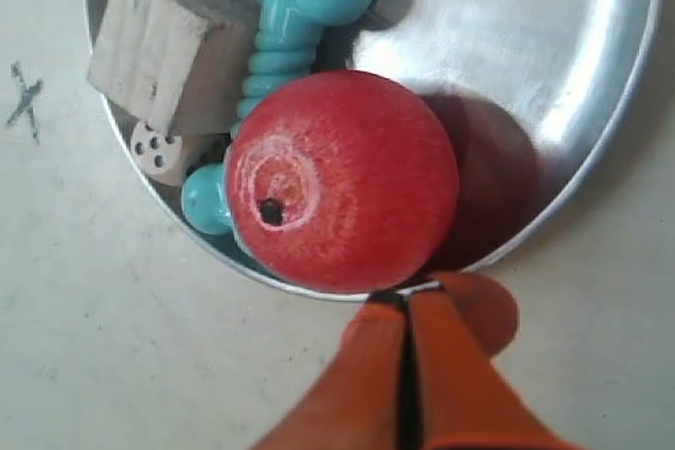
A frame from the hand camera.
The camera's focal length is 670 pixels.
**Question:** Is my hand over to the left of the plate at column 515, row 8?
**Answer:** yes

**Question:** Along the gripper's pointing axis, does a displacement of 220 mm bring the fingertips beyond the plane level with the plate at column 515, row 8?
**Answer:** yes

